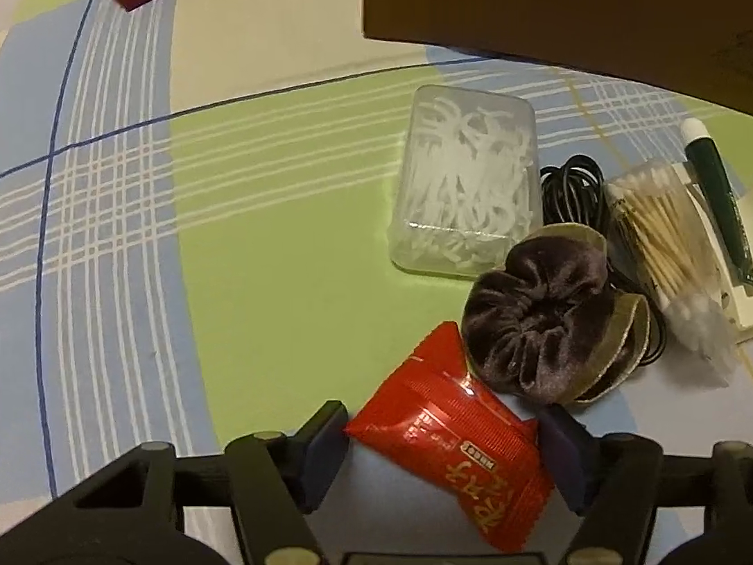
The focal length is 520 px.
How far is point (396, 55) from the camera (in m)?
0.270
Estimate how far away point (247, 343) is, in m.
0.182
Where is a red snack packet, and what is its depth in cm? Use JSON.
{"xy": [431, 416], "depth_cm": 14.8}
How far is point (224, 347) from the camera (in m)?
0.180
